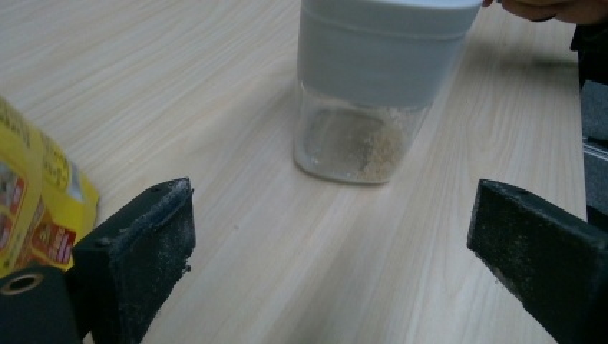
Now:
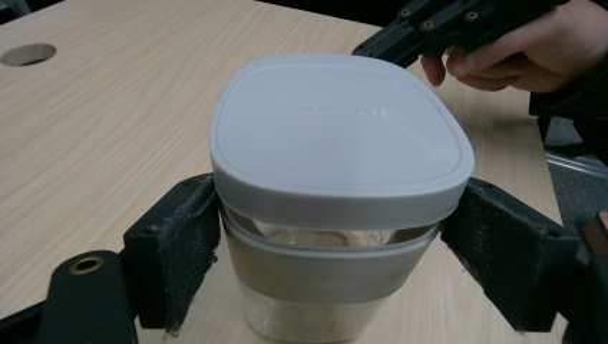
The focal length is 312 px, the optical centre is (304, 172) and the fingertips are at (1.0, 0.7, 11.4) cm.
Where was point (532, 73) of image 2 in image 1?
[581, 1]
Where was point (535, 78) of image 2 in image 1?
[583, 6]
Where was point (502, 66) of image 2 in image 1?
out of view
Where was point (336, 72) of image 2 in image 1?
out of view
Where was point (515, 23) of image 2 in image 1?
out of view
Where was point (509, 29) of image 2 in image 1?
out of view
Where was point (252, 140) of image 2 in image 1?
out of view
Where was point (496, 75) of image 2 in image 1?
[543, 1]
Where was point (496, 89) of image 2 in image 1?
[541, 19]
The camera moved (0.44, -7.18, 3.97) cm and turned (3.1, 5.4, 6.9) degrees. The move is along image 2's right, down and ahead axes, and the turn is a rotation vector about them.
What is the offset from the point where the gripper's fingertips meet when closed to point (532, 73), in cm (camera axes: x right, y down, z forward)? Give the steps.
Same point in image 1: (581, 1)
Lens distortion: small
Without the rotation = (581, 1) rotated by (-3.1, -5.4, -6.9) degrees = (507, 6)
Shift in y = 6 - 73 = -67 px
Pixels from centre = 6 - 172 = -166 px
Depth = (focal length · move down - pixels from centre · move ahead) / shift = (312 · (-7.18) - (-166) · 3.97) / (-67) = (-2240.16 - (-659.02)) / (-67) = -1581.14 / (-67) = 23.6 cm
Right of the camera ≈ 17.5 cm
Down from the camera ≈ -7.5 cm
From the fingertips = (right, down, depth) - fingertips = (17.5, -7.5, 23.6) - (1.0, 0.7, 11.4) = (16.5, -8.2, 12.2) cm
Would closing now pinch that exact spot? no
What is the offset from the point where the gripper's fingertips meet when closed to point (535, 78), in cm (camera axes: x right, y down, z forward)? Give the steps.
Same point in image 1: (583, 6)
Lens distortion: small
Without the rotation = (583, 6) rotated by (-3.1, -5.4, -6.9) degrees = (509, 10)
Shift in y = 10 - 78 = -68 px
Pixels from centre = 10 - 172 = -162 px
Depth = (focal length · move down - pixels from centre · move ahead) / shift = (312 · (-7.18) - (-162) · 3.97) / (-68) = (-2240.16 - (-643.14)) / (-68) = -1597.02 / (-68) = 23.5 cm
Right of the camera ≈ 17.6 cm
Down from the camera ≈ -7.2 cm
From the fingertips = (right, down, depth) - fingertips = (17.6, -7.2, 23.5) - (1.0, 0.7, 11.4) = (16.6, -7.9, 12.1) cm
Would closing now pinch that exact spot? no
